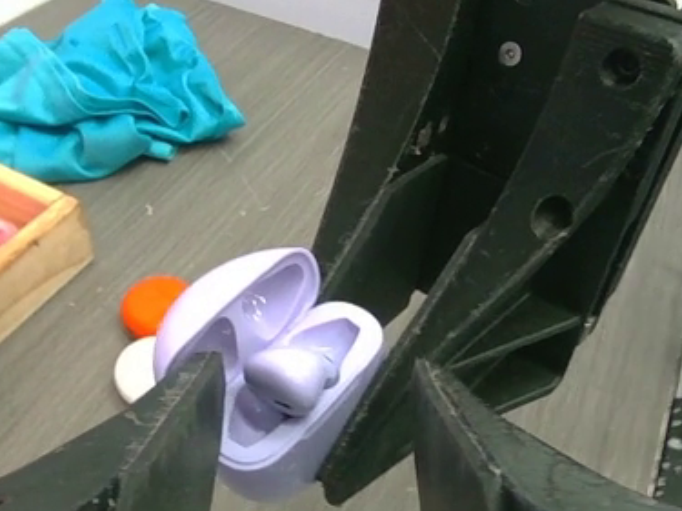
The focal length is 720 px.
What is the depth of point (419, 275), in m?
0.22
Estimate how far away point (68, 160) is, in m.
0.55
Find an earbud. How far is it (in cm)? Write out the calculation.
Position in the image: (290, 379)
Edge pixels: (263, 351), (318, 399)
Span in pixels = √((318 − 263)² + (399 − 351)²) = 73 px
Physical span ≈ 1.5 cm
Distance from the camera = focal length × physical span ÷ span in pixels = 720 × 1.5 ÷ 73 = 14.8 cm
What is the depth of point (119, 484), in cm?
8.1
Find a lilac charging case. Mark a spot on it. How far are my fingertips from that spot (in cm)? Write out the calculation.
Where the fingertips would meet: at (313, 371), depth ≈ 14.9 cm
Lilac charging case: at (253, 304), depth ≈ 15.3 cm
Forward = object depth − fingertip depth = 15.3 − 14.9 = 0.4 cm
Right of the fingertips ≈ -1.3 cm
Down from the fingertips ≈ -1.4 cm
Straight-line distance = √(forward² + right² + down²) = √(0.4² + (-1.3)² + (-1.4)²) = 2.0 cm
